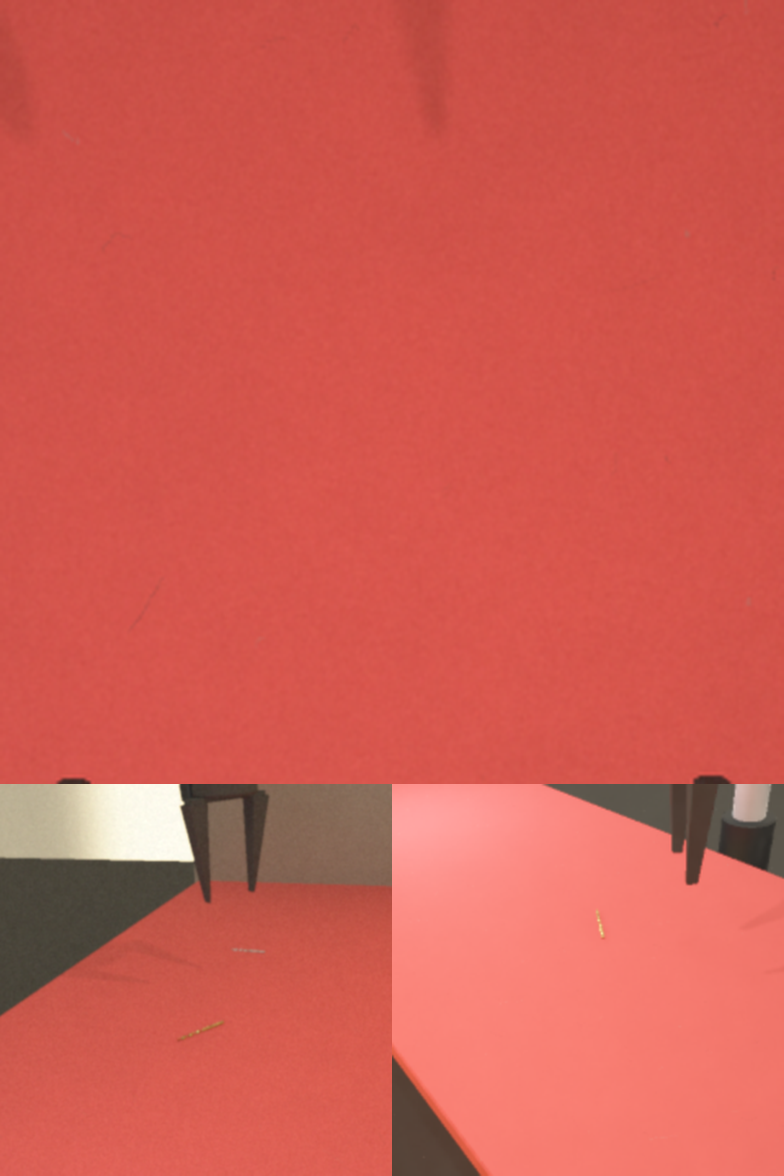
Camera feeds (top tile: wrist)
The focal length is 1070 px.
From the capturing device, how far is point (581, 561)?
0.255 m

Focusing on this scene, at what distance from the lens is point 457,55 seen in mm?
243

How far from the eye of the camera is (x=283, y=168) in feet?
0.802

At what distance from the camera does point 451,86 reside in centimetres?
24.3

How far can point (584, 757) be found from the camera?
10.22 inches

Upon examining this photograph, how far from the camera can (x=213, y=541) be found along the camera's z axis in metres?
0.252
